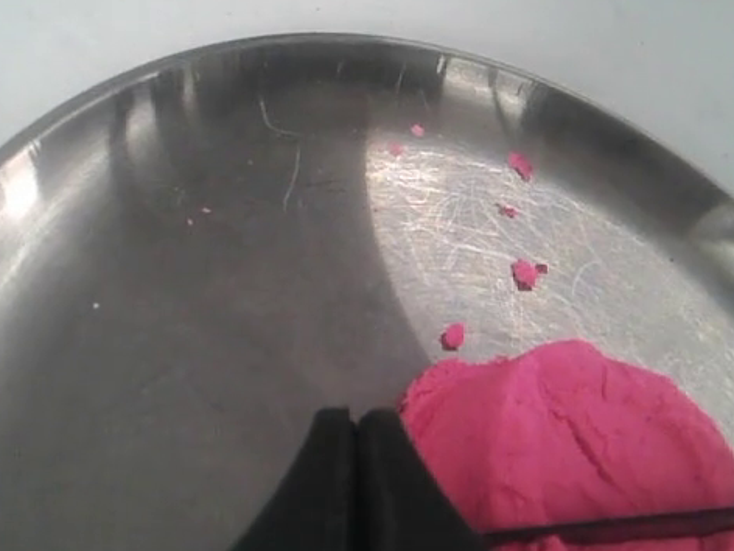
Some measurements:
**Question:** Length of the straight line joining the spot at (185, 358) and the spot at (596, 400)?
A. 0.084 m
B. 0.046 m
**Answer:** A

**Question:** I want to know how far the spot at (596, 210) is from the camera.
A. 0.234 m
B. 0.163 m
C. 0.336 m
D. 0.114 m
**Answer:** A

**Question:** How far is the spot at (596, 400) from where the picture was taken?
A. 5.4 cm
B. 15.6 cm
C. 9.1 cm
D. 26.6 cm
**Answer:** B

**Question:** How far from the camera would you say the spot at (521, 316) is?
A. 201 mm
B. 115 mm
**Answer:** A

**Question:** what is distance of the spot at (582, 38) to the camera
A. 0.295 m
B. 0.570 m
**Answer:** A

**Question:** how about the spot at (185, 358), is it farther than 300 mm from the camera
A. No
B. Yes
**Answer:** A

